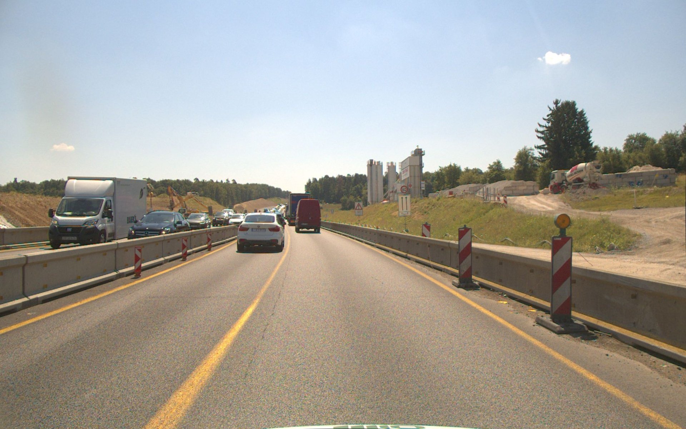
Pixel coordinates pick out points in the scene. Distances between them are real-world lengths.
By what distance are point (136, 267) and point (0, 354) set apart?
22.7 feet

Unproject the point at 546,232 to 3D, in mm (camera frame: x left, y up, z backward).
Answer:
(-12080, -1268, -35241)

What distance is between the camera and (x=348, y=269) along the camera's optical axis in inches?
624

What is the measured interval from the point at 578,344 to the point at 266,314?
14.5 ft

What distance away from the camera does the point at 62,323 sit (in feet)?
26.0

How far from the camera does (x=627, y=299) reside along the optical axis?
719 cm

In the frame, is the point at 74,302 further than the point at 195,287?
No

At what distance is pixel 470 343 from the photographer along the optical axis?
22.8 feet

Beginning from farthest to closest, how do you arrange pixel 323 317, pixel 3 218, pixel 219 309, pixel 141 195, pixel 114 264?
pixel 3 218 → pixel 141 195 → pixel 114 264 → pixel 219 309 → pixel 323 317

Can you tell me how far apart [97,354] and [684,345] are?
20.7ft

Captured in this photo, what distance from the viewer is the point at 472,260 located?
12341mm

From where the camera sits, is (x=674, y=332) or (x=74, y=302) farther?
(x=74, y=302)

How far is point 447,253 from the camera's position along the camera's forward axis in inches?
615

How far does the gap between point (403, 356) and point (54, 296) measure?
6674 mm

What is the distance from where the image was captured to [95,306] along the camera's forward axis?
9376 mm

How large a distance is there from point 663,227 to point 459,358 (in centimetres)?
2651

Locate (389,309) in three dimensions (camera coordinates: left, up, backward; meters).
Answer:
(-0.67, -1.53, -9.43)

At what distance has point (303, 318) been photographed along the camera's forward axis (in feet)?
28.2

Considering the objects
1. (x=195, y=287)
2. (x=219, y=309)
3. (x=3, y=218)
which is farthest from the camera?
(x=3, y=218)

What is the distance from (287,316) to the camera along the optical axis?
8.68m

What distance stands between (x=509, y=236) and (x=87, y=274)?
30.8m

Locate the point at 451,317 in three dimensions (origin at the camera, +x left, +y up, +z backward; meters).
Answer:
(-1.53, -1.52, -8.62)

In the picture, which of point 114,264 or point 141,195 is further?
point 141,195
